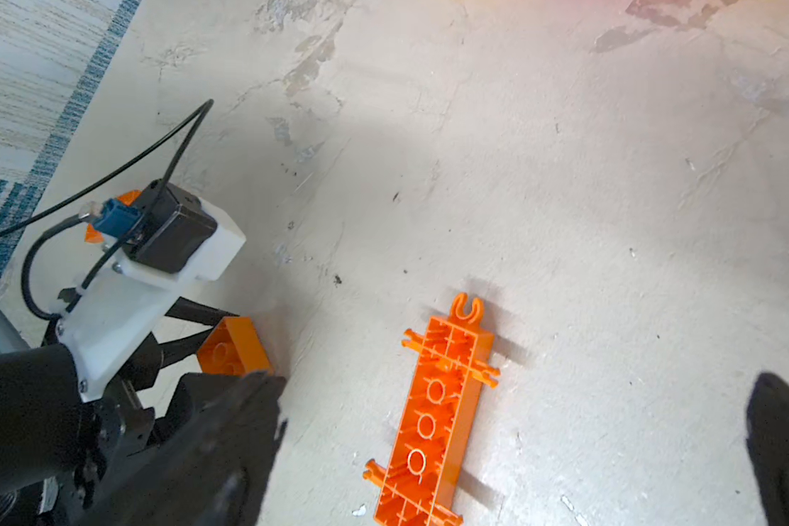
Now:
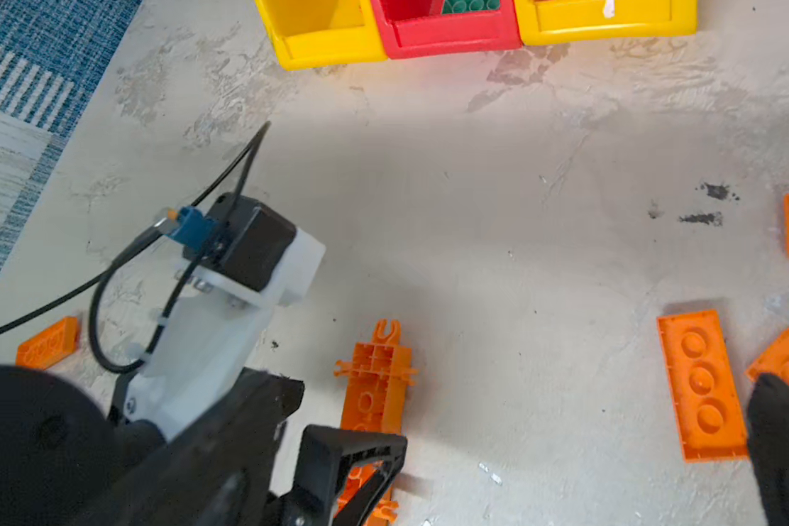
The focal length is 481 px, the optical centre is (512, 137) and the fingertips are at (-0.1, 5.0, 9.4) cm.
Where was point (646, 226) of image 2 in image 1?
out of view
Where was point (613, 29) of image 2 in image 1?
out of view
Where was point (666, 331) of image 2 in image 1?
out of view
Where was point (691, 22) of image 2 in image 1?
out of view
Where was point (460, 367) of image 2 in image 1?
[550, 375]
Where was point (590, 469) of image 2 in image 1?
out of view
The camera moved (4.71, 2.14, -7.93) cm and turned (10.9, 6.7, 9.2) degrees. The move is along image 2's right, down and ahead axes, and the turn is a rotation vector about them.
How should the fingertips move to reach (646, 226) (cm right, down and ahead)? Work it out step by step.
Same point in image 1: out of view, so can't triangulate
Depth by eye ≈ 29.6 cm
Right of the camera ≈ 8.2 cm
Down from the camera ≈ 5.2 cm
Offset = (right, down, depth) - fingertips = (8.2, 5.2, 29.6) - (-0.1, 5.0, 9.4) = (8.3, 0.2, 20.2) cm
If I closed now, would that point be between the fingertips? no
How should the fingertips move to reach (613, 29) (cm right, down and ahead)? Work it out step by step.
Same point in image 1: out of view, so can't triangulate
Depth by eye ≈ 32.3 cm
Right of the camera ≈ 6.8 cm
Down from the camera ≈ -6.8 cm
Offset = (right, down, depth) - fingertips = (6.8, -6.8, 32.3) - (-0.1, 5.0, 9.4) = (6.9, -11.8, 22.9) cm
If I closed now, would that point be between the fingertips? no
